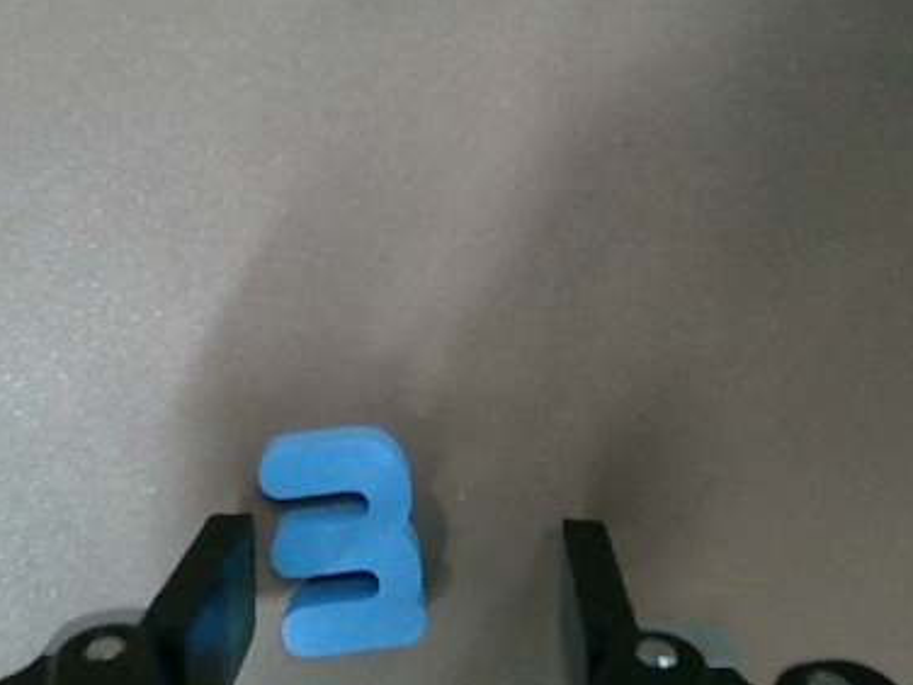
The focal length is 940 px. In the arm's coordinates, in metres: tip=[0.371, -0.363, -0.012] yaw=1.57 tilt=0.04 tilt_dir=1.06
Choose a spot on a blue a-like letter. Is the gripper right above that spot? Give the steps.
Blue a-like letter: at (355, 562)
Going straight down, the gripper lands at: (405, 594)
Offset right in the picture ≈ -0.008 m
Offset up in the picture ≈ 0.011 m
Picture right, in the arm's axes = (cos(yaw), sin(yaw)) = (cos(1.57), sin(1.57)) = (0.001, 1.000)
Picture up, in the arm's axes = (-sin(yaw), cos(yaw)) = (-1.000, 0.001)
Move = offset right × picture right + offset up × picture up = -0.008 × (0.001, 1.000) + 0.011 × (-1.000, 0.001) = (-0.011, -0.008) m
Target = tip + move = (0.371, -0.363) + (-0.011, -0.008) = (0.360, -0.371) m
Length of the move = √((-0.011)² + (-0.008)²) = 0.014 m
Lined up (within 0.02 m)? 0.014 < 0.02, so yes
